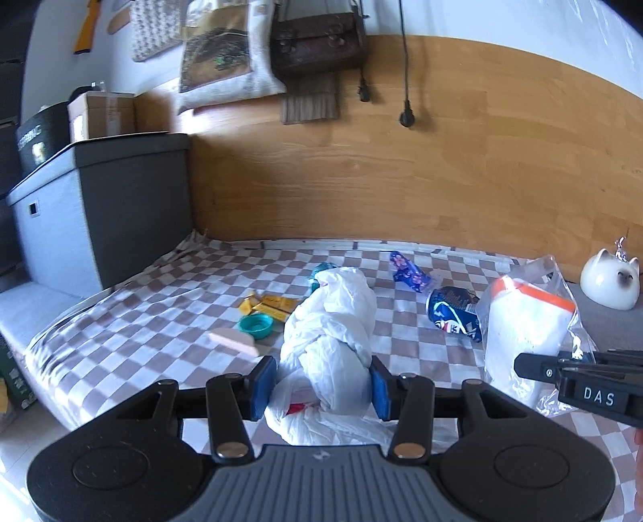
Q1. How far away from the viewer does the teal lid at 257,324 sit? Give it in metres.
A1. 0.452 m.

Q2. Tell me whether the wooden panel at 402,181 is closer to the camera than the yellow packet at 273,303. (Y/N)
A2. N.

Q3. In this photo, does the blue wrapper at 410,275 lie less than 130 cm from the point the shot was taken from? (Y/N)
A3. Y.

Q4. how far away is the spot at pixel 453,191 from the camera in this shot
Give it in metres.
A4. 0.590 m.

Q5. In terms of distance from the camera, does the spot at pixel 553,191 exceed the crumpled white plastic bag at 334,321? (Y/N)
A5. Y.

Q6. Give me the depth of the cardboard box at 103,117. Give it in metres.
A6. 0.601 m.

